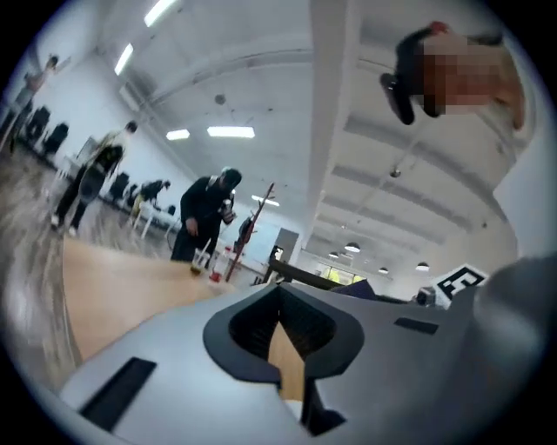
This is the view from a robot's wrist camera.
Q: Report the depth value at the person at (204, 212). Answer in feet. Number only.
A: 4.0
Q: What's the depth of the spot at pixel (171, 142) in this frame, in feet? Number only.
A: 12.8
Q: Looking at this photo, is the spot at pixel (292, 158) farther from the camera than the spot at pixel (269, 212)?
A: nope
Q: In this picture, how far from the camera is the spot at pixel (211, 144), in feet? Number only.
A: 13.3
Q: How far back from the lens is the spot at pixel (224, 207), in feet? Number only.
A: 4.4
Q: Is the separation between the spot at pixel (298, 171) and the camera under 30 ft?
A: yep
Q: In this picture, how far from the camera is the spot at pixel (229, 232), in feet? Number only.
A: 17.8
